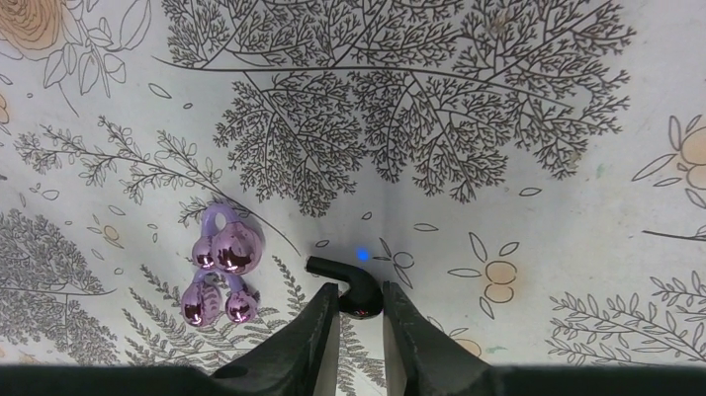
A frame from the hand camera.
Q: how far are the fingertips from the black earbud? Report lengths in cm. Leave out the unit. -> 0.4
